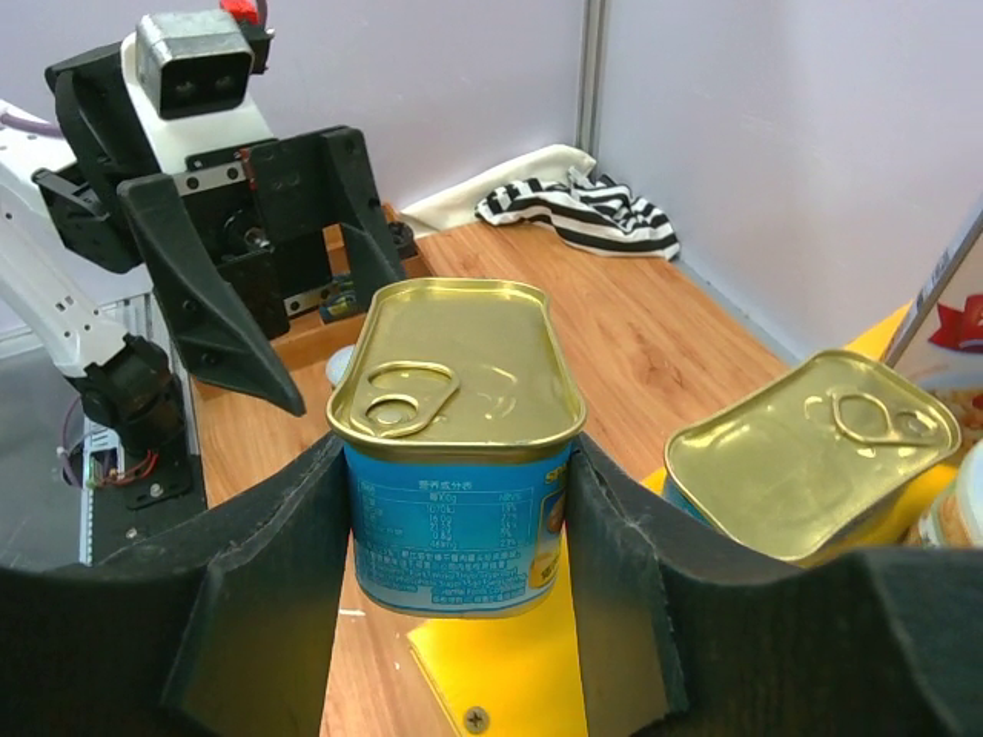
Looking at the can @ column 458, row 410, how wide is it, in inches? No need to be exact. Somewhere near 2 inches.
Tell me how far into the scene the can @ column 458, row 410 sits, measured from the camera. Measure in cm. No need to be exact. About 13 centimetres from the camera.
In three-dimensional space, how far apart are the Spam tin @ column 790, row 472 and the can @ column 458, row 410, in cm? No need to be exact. roughly 13 centimetres
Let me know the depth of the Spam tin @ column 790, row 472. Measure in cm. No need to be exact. Depth: 19 centimetres.
